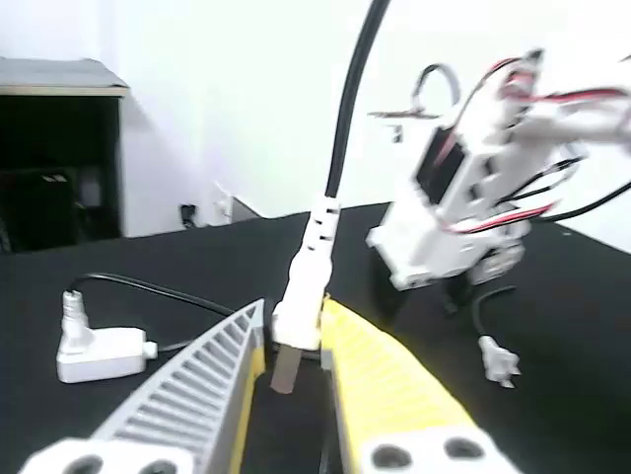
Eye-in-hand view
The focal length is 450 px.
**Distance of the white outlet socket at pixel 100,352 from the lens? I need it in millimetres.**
291 mm.

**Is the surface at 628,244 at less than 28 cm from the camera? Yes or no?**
No.

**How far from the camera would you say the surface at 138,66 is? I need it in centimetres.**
139.6 cm.

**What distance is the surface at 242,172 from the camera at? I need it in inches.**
52.0 in.

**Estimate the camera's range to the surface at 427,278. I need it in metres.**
0.241 m.

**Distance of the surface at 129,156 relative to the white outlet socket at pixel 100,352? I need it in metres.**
1.315 m.

